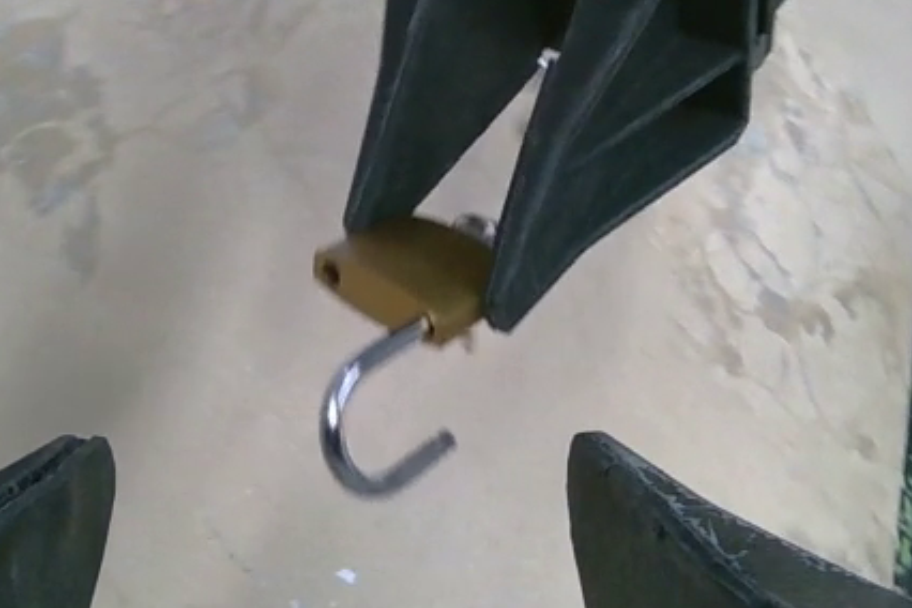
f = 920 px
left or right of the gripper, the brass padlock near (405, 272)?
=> right
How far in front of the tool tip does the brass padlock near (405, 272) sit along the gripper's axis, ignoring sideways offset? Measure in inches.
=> 2.3
